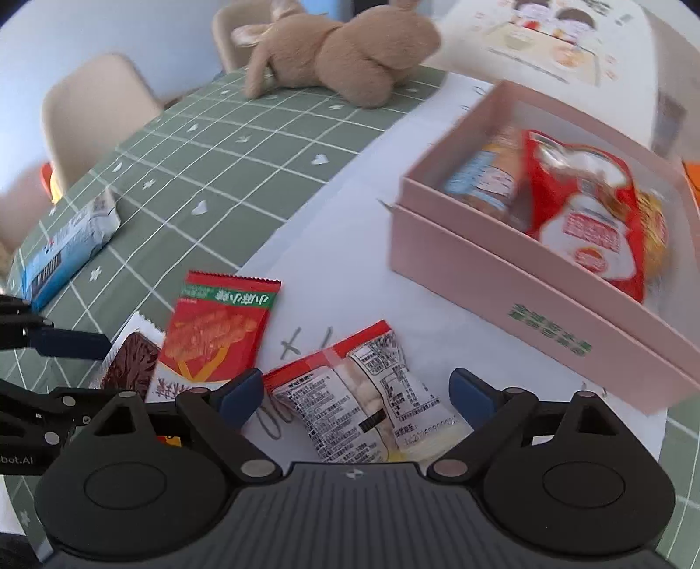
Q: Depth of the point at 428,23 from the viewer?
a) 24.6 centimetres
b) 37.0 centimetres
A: a)
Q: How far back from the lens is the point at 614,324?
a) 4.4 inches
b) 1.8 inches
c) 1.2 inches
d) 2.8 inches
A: a)
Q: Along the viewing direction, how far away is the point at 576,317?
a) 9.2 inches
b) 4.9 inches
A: b)
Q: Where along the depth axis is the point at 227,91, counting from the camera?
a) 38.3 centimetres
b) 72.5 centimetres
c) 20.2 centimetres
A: a)
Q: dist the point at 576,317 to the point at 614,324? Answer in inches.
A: 0.8 inches
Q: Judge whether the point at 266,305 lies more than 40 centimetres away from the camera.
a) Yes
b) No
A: b)
